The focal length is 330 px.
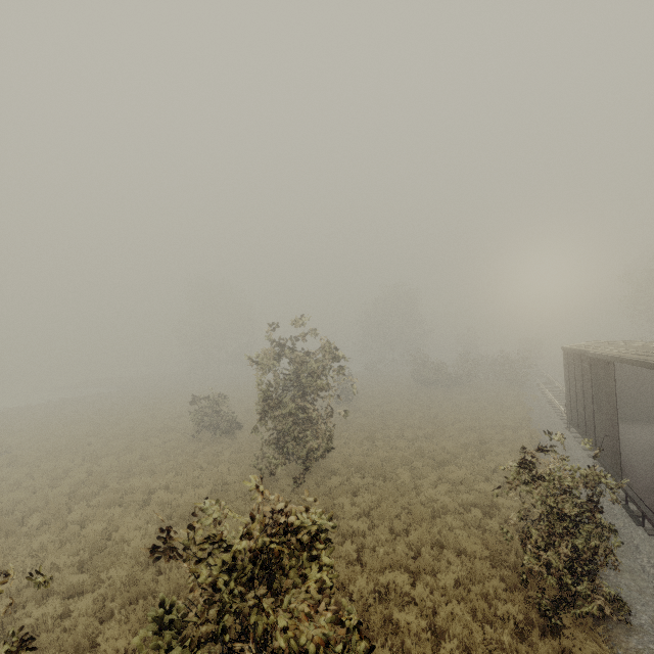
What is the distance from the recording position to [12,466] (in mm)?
16984

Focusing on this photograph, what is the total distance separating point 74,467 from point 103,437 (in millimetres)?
6604

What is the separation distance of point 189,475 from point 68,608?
254 inches

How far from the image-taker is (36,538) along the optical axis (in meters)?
10.3

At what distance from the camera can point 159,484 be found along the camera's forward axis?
1395 centimetres

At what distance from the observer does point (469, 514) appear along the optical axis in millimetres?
10516

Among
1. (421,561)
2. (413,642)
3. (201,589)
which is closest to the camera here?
(201,589)

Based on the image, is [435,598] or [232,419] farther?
[232,419]

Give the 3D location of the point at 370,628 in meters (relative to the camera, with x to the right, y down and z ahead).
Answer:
(0.86, 6.01, 6.51)

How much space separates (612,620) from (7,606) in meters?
9.92

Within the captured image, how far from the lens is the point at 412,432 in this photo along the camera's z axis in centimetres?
2006

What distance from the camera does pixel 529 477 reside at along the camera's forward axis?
724 cm

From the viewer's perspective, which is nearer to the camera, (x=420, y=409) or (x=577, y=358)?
(x=577, y=358)

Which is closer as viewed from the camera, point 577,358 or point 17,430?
point 577,358

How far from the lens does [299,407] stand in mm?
13312

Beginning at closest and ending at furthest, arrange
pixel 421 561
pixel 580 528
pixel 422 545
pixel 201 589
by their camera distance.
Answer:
pixel 201 589, pixel 580 528, pixel 421 561, pixel 422 545

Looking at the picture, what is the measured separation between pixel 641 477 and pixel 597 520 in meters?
4.51

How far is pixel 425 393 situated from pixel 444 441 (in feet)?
57.0

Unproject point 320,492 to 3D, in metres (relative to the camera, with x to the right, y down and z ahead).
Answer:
(-0.26, 6.41, 12.70)

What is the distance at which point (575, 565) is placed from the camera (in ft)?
21.9

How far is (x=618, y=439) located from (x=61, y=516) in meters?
18.2

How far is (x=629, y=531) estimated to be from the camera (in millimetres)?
8961

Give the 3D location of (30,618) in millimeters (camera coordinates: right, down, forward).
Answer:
(-6213, 6106, 6844)
